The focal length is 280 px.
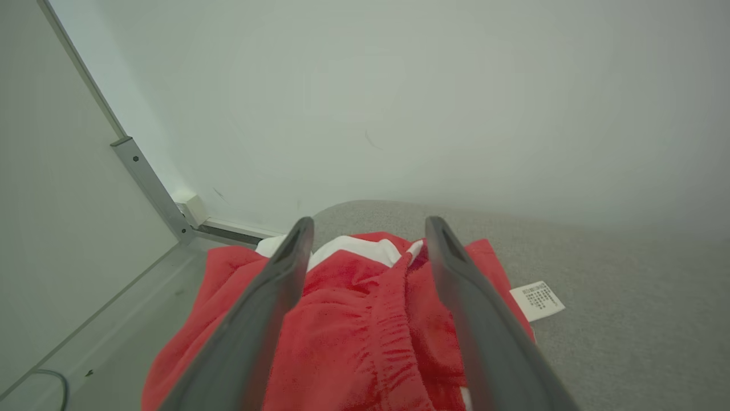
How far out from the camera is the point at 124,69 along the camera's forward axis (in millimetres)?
550

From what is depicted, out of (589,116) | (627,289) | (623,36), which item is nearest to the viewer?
(627,289)

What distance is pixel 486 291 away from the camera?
0.240 feet

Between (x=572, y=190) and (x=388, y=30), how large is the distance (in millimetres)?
343

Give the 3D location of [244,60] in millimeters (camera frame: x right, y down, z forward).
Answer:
(-202, -262, 454)

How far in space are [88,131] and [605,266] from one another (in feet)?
2.86

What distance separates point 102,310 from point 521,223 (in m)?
0.88

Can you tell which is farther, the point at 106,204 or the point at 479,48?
the point at 106,204

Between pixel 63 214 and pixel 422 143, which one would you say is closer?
pixel 422 143

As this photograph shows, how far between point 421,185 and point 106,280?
731 millimetres

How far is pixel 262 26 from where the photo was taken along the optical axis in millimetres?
413

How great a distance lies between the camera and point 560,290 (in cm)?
22.6

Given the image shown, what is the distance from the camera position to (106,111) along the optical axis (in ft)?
1.87

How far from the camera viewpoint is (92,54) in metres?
0.54

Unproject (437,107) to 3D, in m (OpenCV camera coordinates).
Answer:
(0.102, -0.159, 0.397)

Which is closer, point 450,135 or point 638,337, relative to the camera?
point 638,337

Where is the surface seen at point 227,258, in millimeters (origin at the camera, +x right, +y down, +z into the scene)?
(-128, 37, 256)

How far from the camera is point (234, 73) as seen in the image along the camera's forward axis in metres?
0.47

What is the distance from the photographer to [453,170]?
1.457 ft

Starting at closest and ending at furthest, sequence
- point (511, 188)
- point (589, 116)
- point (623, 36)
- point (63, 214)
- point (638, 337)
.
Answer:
point (638, 337) < point (623, 36) < point (589, 116) < point (511, 188) < point (63, 214)

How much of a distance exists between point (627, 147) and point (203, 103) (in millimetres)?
690

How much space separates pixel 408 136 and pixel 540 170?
0.20 metres

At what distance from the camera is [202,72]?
49.5 cm
